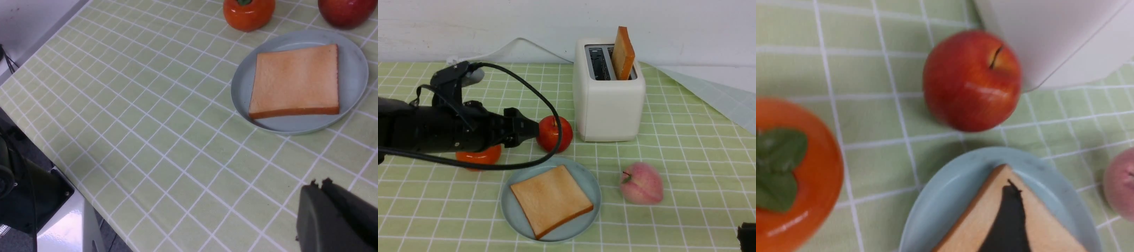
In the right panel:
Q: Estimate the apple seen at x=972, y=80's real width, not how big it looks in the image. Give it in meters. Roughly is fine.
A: Around 0.08 m across.
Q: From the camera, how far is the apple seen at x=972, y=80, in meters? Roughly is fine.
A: The camera is 0.22 m from the apple seen at x=972, y=80.
